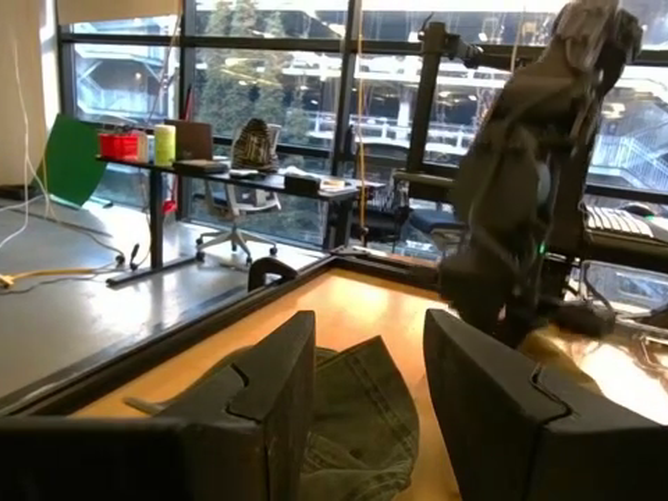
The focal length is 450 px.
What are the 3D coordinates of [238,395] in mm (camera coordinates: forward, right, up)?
(64, -14, -21)

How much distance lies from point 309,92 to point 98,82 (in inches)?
82.70

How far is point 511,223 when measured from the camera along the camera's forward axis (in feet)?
1.169

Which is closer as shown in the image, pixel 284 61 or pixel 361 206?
pixel 361 206

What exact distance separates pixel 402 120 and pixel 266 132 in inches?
48.77

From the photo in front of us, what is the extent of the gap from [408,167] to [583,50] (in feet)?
2.898

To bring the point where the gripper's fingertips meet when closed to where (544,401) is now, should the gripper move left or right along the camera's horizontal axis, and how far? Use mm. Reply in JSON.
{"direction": "right", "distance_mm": 20}

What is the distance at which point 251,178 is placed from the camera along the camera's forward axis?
7.546 feet

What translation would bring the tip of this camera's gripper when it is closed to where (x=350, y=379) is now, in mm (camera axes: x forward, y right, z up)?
(288, 5, -94)

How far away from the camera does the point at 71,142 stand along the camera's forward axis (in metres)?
3.886

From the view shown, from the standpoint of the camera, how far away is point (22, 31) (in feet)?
13.106

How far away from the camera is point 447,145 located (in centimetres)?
340.1

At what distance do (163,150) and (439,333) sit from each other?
2.589 metres

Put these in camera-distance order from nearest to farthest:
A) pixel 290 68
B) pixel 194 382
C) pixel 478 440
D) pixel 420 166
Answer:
1. pixel 478 440
2. pixel 194 382
3. pixel 420 166
4. pixel 290 68

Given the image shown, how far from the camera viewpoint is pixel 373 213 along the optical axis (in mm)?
2602

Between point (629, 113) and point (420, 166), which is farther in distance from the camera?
point (629, 113)

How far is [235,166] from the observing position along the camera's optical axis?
260.1 centimetres

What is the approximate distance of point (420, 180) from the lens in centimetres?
124.4

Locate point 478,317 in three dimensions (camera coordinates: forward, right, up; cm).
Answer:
(40.3, 12.8, -6.0)

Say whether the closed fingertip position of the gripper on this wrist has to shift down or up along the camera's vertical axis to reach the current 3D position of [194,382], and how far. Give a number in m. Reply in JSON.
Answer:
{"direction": "down", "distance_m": 0.109}

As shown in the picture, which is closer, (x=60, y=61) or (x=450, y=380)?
(x=450, y=380)

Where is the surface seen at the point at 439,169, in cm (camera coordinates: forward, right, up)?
(129.1, 29.9, 23.2)

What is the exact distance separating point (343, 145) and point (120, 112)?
2176mm

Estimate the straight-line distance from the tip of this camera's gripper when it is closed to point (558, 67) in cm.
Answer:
39.2

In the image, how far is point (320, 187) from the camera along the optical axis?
87.39 inches

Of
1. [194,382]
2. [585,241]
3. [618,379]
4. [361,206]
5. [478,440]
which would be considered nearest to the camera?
[478,440]

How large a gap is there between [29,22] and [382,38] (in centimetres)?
318.1
